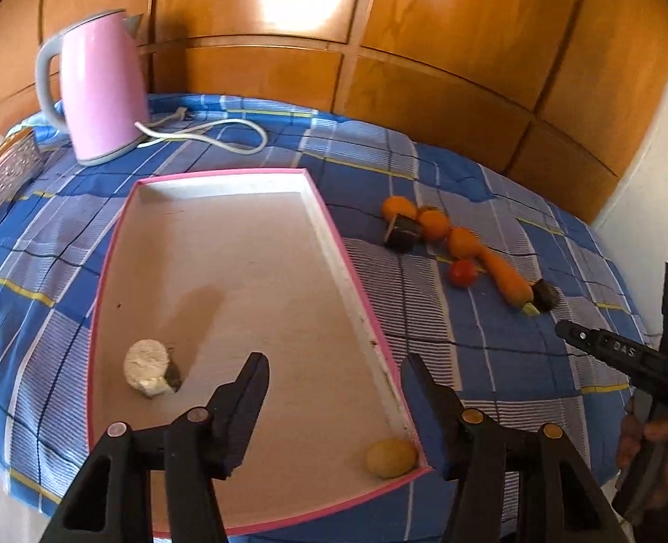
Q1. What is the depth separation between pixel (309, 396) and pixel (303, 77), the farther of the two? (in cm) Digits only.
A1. 25.5

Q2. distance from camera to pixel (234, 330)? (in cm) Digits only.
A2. 19.2

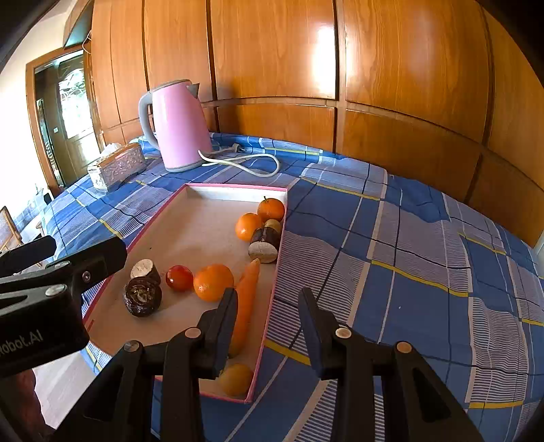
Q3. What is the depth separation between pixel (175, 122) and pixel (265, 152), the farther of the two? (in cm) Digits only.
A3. 14.5

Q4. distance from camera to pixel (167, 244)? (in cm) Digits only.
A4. 27.5

